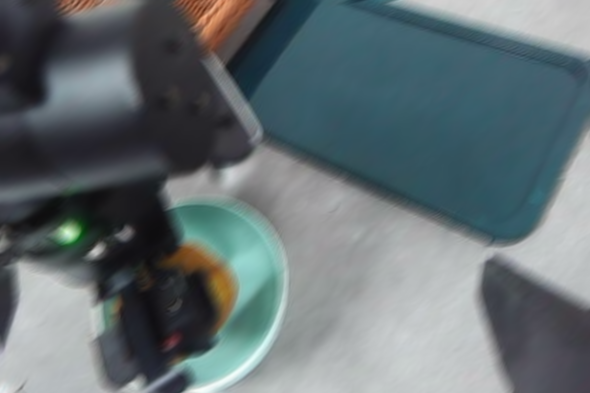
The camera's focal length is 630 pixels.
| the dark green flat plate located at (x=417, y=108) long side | 269 mm |
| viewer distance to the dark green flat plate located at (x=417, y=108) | 475 mm |
